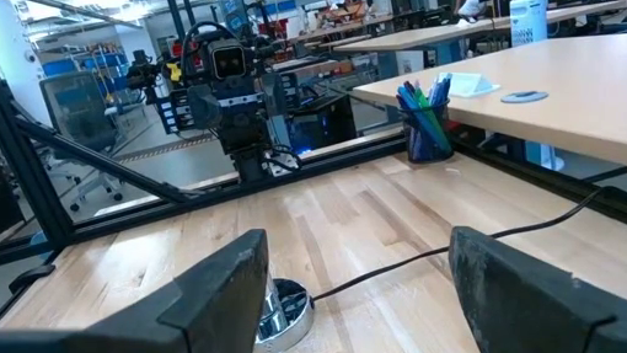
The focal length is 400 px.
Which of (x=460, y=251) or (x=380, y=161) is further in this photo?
(x=380, y=161)

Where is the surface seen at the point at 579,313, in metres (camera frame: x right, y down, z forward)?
(0.042, 0.021, 0.060)

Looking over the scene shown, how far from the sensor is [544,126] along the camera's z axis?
20.40 inches

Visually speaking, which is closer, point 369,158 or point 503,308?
point 503,308

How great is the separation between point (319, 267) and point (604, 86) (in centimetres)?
54.8

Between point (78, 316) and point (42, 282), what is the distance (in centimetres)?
16.5

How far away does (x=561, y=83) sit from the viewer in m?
0.71

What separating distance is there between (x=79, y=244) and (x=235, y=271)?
749mm

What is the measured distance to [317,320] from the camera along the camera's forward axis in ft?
1.19

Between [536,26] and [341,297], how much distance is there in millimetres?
1972

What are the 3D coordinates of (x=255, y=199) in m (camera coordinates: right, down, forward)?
(-0.102, 0.041, 0.700)

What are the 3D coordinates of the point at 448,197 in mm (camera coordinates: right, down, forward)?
(184, 29, 538)

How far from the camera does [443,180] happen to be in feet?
1.95

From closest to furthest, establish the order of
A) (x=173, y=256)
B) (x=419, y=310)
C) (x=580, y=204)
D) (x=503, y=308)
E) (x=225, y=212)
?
(x=503, y=308) → (x=419, y=310) → (x=580, y=204) → (x=173, y=256) → (x=225, y=212)

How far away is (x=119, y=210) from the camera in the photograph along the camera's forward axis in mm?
751

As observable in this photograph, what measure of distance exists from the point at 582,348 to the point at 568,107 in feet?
2.02

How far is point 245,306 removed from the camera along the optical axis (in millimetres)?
85

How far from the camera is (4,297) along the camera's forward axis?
0.62 metres

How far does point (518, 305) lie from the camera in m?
0.07

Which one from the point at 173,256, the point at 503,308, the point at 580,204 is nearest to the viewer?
the point at 503,308

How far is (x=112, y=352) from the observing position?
0.136ft

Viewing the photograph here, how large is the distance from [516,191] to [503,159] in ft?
0.32
